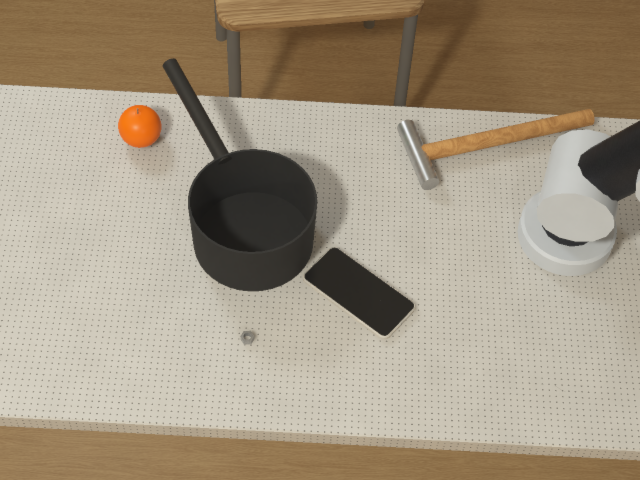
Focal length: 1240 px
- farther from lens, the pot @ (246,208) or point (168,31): Point (168,31)
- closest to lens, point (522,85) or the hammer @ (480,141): The hammer @ (480,141)
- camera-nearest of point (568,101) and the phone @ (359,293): The phone @ (359,293)
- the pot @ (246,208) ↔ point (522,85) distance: 1.53 metres
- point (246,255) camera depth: 1.58 metres
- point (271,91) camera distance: 3.05 metres
